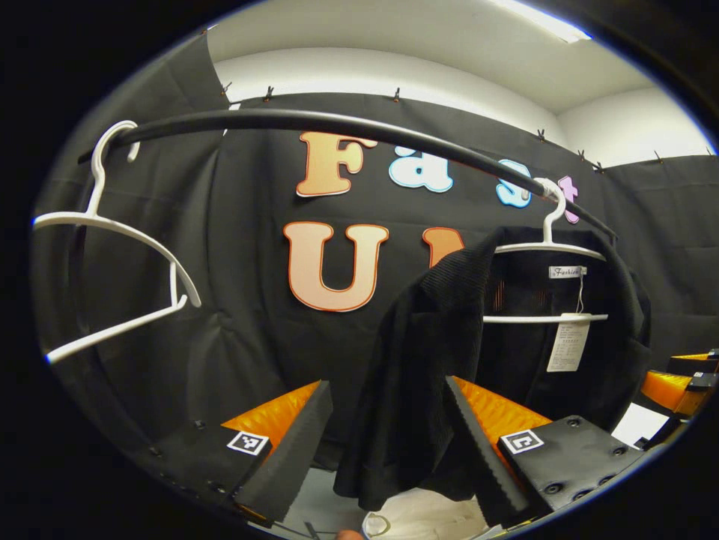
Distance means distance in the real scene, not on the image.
So how far is the spot at (314, 297) from the spot at (564, 341)?
Answer: 743 millimetres
How much distance separates the camera from the spot at (314, 297)?
Answer: 823 millimetres
which of the spot at (455, 223) and the spot at (564, 341) does the camera see from farther away
Answer: the spot at (455, 223)
Now find how far the spot at (575, 347) is from the spot at (470, 291).
Answer: 187 millimetres
What's the depth of the spot at (470, 291) in this frame?
Answer: 225 millimetres
Please determine how far apart the spot at (528, 190) and the spot at (455, 223) are.
Answer: 635 millimetres
Estimate how far from the lens the spot at (538, 238) is.
Answer: 223 millimetres
